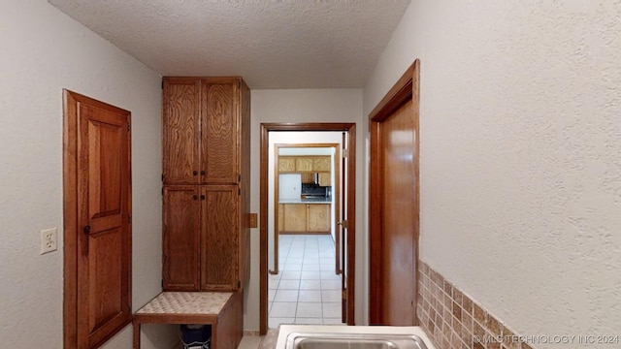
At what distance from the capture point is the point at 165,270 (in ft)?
7.53

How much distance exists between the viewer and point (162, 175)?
2.29 meters

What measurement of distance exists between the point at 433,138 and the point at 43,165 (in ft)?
5.68

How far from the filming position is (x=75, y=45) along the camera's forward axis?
148cm

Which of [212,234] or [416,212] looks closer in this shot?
[416,212]

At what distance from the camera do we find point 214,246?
7.55ft

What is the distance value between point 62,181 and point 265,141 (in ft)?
5.15

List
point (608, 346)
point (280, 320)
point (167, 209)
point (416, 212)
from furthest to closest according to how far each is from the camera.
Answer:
point (280, 320) → point (167, 209) → point (416, 212) → point (608, 346)

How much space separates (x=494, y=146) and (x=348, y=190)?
2.01 metres

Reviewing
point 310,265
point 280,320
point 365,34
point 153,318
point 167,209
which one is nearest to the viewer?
point 365,34

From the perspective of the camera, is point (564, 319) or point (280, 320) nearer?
point (564, 319)

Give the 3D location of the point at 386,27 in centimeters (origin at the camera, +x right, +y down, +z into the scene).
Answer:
(42, -81, 153)

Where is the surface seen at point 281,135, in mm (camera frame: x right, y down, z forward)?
(-431, -591, 4180)

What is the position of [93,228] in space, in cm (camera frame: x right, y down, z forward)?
(-123, 30, 157)

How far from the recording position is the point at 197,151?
2.30 m

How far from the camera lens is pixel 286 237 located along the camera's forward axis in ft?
22.1

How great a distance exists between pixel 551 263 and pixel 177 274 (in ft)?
8.03

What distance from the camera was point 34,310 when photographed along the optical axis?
49.1 inches

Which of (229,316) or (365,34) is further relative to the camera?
(229,316)

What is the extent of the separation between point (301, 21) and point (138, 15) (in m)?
0.84

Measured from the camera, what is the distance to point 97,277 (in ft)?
5.28

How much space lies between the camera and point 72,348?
143 centimetres

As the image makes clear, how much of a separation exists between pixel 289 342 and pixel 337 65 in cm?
180
